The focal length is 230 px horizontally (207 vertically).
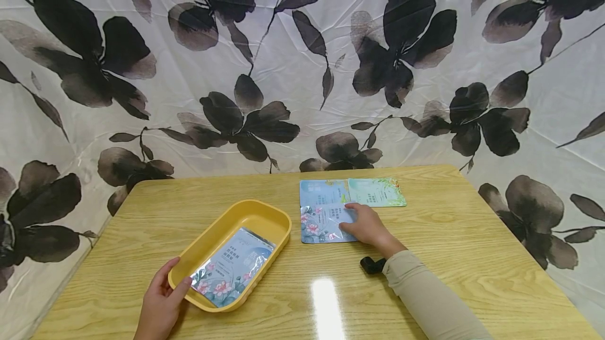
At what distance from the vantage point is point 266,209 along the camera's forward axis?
0.587 metres

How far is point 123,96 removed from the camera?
20.24 inches

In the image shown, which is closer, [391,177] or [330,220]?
[330,220]

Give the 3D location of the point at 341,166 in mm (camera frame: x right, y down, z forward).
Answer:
(96, -9, 721)

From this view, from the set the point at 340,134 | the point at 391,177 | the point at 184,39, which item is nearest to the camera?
the point at 184,39

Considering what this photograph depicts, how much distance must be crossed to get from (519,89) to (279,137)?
564mm

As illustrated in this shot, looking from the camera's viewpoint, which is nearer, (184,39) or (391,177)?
(184,39)

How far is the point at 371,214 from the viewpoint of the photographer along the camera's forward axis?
0.508 metres

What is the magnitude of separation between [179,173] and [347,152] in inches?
20.00

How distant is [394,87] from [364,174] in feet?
0.967

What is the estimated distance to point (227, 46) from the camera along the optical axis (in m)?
0.451

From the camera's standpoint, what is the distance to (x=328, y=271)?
0.490 m

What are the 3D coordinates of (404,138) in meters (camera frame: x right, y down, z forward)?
(0.274, -0.097, 0.666)

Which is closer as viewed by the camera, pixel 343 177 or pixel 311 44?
pixel 311 44

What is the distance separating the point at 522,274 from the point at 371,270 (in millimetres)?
324

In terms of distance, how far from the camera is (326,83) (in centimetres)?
52.7

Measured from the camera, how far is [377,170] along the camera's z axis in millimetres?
733

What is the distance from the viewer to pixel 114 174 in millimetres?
633

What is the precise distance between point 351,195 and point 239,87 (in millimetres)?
418

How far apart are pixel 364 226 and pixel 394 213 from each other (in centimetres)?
16.1

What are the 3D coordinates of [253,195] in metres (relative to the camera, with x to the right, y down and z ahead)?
(-0.160, 0.083, 0.652)

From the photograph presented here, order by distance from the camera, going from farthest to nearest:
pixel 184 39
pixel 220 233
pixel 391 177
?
pixel 391 177
pixel 220 233
pixel 184 39

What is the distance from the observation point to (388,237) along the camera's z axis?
0.461 metres
